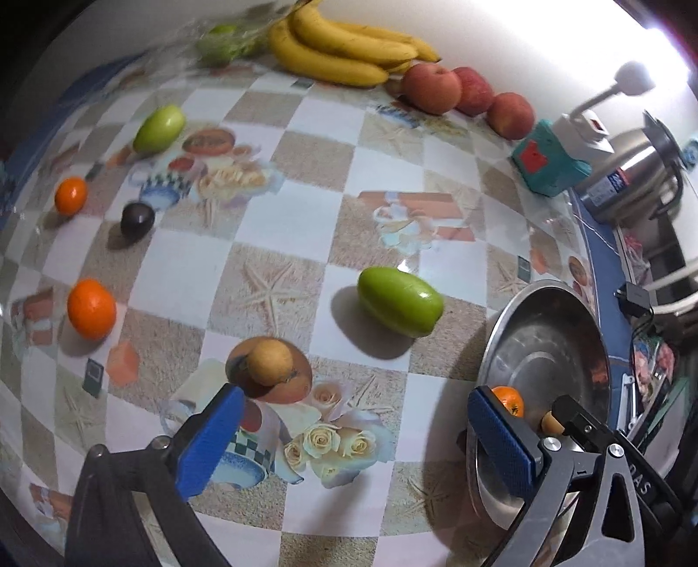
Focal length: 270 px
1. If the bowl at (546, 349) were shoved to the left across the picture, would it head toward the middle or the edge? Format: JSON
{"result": "the middle"}
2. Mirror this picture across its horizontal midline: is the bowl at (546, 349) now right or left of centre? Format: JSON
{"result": "right"}
